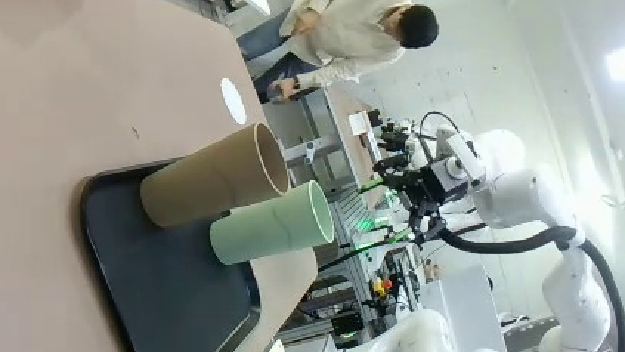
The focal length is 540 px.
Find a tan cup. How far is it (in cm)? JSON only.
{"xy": [237, 172], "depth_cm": 55.2}
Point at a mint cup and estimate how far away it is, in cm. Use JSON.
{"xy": [293, 222], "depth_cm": 68.3}
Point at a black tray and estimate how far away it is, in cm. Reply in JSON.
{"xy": [185, 308], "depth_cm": 63.9}
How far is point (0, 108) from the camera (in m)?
0.439
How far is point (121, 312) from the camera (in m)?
0.503
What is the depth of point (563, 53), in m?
3.682
